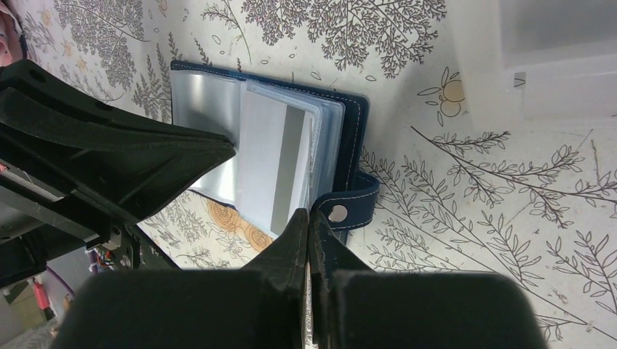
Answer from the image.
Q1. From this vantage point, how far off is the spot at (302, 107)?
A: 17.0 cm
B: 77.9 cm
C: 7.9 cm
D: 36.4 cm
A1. A

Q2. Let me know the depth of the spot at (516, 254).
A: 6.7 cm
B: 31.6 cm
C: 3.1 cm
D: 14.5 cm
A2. D

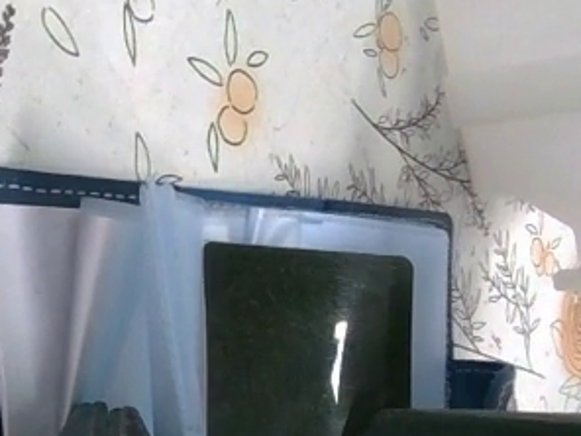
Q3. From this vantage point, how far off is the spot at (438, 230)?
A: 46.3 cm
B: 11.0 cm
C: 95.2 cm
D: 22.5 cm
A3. D

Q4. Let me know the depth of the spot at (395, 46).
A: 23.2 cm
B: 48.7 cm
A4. A

